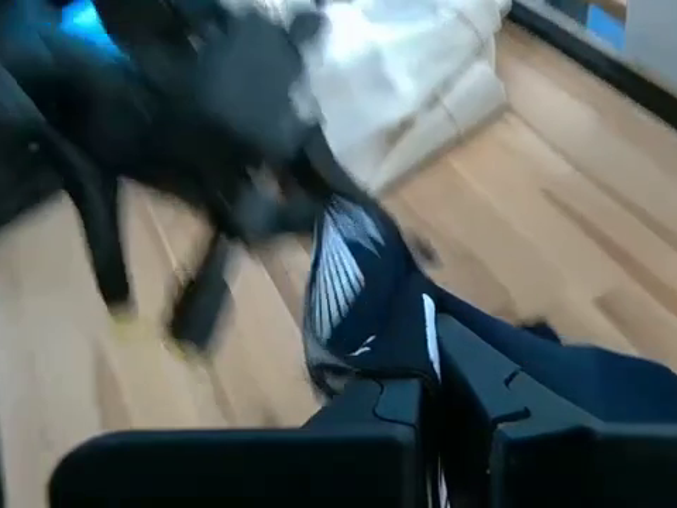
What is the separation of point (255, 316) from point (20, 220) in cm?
40.0

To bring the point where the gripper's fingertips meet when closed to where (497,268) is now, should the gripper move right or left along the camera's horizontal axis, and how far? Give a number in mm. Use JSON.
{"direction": "right", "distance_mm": 124}

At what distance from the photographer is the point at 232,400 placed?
432 mm

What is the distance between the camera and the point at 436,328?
93mm

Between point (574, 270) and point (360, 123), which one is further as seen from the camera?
point (360, 123)

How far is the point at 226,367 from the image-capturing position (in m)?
0.449

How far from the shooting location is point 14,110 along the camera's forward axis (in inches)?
6.01

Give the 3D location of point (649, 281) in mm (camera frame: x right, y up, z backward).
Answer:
(262, -23, -359)

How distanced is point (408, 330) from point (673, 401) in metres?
0.331

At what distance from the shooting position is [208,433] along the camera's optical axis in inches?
1.45

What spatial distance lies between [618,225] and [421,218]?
0.183 metres

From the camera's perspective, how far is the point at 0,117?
5.86 inches

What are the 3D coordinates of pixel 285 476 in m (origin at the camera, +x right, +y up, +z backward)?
(-0.004, -0.017, -0.035)

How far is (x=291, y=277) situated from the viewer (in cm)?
47.3

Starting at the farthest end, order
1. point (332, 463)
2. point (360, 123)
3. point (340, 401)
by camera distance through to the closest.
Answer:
point (360, 123) > point (340, 401) > point (332, 463)

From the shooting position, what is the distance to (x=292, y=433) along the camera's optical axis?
3.7cm

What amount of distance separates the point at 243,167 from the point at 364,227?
6.6 cm

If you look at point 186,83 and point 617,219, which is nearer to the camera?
point 186,83

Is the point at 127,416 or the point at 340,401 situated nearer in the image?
the point at 340,401

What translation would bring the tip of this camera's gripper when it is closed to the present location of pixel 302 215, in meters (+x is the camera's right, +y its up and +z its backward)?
(-0.038, 0.037, -0.113)

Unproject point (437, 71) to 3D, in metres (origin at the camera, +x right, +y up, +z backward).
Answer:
(0.102, 0.186, -0.457)

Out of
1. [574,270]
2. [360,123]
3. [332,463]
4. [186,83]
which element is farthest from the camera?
[360,123]

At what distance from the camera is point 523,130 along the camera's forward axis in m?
0.466

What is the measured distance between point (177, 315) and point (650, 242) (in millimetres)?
386

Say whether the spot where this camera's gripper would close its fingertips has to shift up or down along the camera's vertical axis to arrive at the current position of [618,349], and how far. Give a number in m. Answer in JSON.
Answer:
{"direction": "down", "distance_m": 0.058}

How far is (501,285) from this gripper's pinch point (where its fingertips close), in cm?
31.7

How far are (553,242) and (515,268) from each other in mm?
44
